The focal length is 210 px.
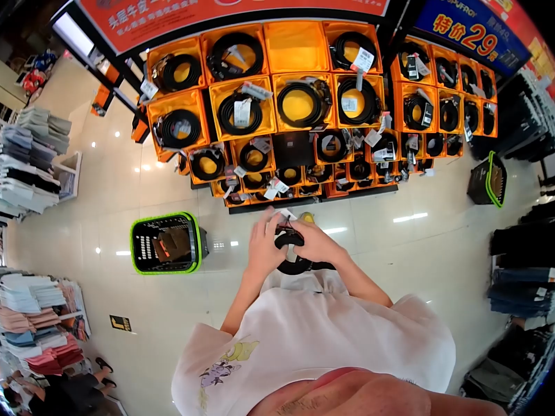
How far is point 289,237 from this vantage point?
19.25 inches

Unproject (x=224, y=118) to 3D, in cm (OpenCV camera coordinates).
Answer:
(-12.9, -22.0, 48.3)

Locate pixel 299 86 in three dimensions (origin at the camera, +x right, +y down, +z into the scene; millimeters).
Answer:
(60, -304, 472)

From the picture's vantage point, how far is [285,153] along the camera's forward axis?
0.81m

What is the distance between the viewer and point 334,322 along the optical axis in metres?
0.30

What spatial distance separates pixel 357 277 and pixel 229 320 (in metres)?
0.32

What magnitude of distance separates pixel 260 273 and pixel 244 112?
38.3cm

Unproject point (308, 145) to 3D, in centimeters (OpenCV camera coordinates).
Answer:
(11.6, -23.0, 75.9)

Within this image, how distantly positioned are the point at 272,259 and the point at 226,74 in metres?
0.47

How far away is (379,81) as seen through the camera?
45.9 centimetres

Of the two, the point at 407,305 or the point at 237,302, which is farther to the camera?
the point at 237,302

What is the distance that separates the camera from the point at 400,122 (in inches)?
20.08

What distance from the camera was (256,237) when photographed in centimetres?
47.7

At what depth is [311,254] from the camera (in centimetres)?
46.0

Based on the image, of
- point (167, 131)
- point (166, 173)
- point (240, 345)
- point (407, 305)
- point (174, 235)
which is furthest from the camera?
point (166, 173)

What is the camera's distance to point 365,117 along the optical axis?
50.9 centimetres

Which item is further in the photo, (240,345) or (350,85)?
(350,85)

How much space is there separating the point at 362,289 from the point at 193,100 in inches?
23.73

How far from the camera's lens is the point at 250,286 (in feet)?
1.50

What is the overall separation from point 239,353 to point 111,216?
211.3cm

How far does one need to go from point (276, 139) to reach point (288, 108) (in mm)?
197

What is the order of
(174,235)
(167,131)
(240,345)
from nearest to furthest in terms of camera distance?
1. (240,345)
2. (167,131)
3. (174,235)

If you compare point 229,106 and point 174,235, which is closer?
point 229,106
